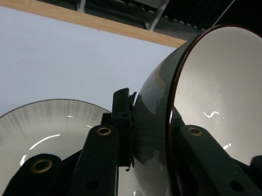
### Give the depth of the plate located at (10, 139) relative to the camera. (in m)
0.172 metres

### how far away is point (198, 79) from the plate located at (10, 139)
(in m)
0.195 metres

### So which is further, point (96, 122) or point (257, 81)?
point (96, 122)

